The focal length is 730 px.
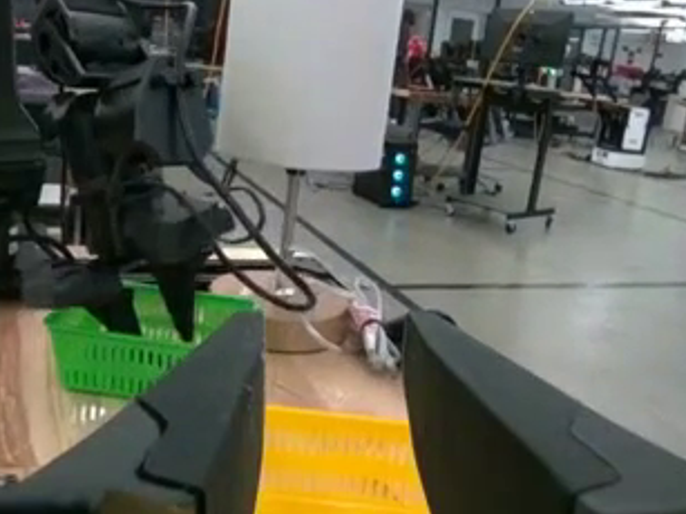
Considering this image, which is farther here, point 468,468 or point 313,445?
point 313,445

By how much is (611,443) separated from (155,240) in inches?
18.57

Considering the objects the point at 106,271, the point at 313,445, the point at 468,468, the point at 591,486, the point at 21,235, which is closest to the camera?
the point at 591,486

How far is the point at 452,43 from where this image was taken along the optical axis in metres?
5.391

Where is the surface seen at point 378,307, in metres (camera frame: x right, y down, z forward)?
(0.032, 0.048, 0.722)

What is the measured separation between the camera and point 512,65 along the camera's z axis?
5.161 meters

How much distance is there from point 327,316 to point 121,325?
209 millimetres

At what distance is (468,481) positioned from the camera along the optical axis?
0.274 ft

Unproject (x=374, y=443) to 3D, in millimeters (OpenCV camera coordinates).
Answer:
(18, 115, 463)

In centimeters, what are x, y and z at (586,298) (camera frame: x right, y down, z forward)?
(122.8, 20.5, 387.8)

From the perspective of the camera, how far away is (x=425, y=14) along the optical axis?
560.7 centimetres

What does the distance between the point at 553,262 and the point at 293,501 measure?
13.707 feet

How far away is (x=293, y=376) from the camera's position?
2.064 feet

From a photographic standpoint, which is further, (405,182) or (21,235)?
(405,182)

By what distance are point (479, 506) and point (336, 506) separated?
40.4 cm

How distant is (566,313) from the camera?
3.604 m

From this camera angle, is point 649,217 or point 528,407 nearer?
point 528,407

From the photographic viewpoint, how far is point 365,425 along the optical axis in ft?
1.513

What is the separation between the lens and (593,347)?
10.637ft

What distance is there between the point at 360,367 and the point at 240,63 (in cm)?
29.2

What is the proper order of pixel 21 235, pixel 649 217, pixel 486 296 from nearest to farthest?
pixel 21 235, pixel 486 296, pixel 649 217

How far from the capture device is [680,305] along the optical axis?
398.7 cm

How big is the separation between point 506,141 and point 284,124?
6191 millimetres
